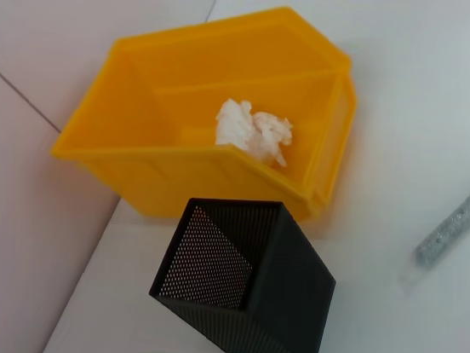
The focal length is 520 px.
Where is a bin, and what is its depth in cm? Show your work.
Position in the image: (145, 170)
Edge pixels: (78, 107), (352, 117)
Size in pixels = sqrt((352 - 78)**2 + (117 - 107)**2) = 274 px
Real size ~ 23.8 cm
Depth = focal length * real size / size in pixels = 520 * 23.8 / 274 = 45.2 cm
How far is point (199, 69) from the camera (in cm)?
48.0
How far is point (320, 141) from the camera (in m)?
0.391
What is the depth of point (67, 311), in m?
0.498
